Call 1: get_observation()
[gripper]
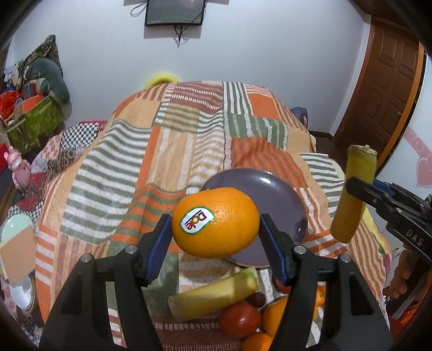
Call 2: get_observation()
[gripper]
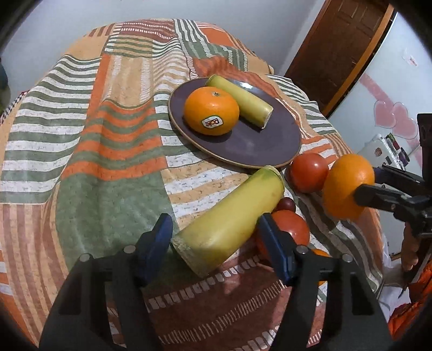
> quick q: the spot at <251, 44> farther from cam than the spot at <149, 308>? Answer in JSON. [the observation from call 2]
{"value": true}
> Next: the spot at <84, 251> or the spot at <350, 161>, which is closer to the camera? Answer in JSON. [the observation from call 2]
{"value": "spot at <84, 251>"}
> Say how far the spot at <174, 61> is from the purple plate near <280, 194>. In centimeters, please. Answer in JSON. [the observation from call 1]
{"value_cm": 121.1}
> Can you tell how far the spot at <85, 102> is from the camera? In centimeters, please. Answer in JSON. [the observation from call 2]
{"value_cm": 17.1}
